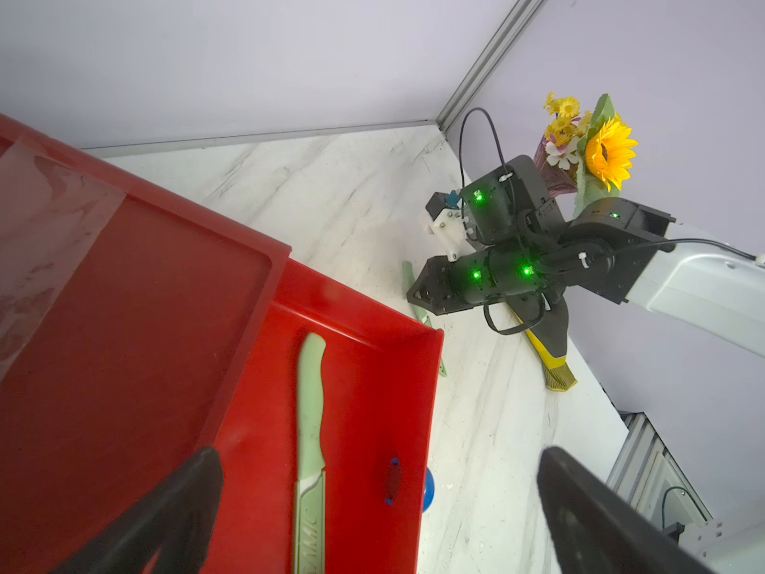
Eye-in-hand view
lateral move to align with the pale green knife at (310, 393) = Left by 2.0 inches
lens-to-pale green knife at (310, 393) distance = 8.8 inches
